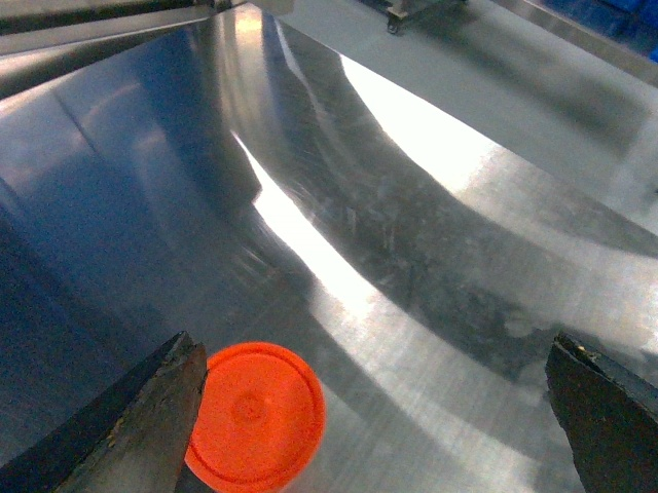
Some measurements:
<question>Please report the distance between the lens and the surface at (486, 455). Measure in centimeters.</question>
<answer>Around 22.2 centimeters.</answer>
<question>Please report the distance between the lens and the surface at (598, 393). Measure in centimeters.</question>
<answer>Around 8.0 centimeters.</answer>
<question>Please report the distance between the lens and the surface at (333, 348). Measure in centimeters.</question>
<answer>Around 24.5 centimeters.</answer>
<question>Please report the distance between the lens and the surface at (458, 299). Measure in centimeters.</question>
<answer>Around 27.6 centimeters.</answer>
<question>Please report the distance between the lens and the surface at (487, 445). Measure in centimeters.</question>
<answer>Around 22.6 centimeters.</answer>
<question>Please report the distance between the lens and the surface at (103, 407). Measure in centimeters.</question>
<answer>Around 7.0 centimeters.</answer>
